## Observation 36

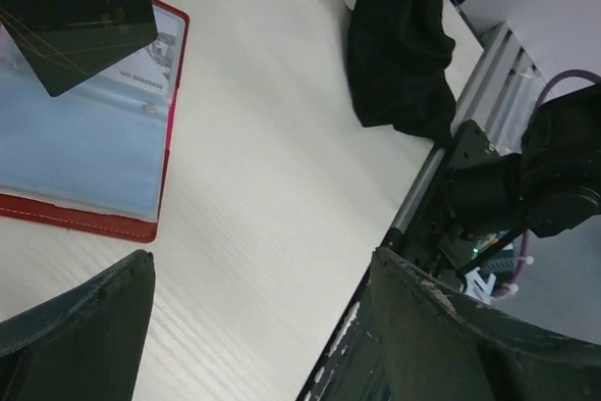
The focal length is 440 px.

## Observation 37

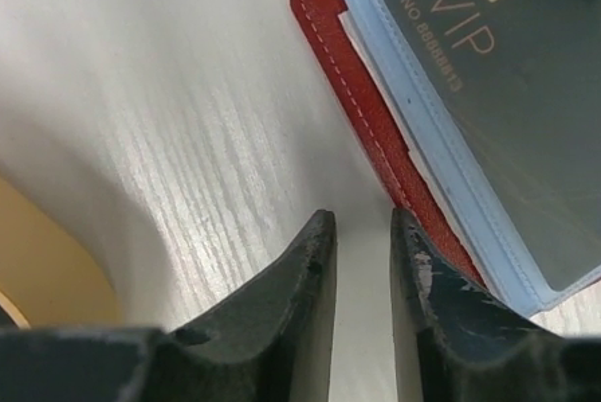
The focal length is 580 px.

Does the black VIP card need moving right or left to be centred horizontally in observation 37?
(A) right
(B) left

B

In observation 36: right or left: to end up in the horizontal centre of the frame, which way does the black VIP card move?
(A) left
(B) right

B

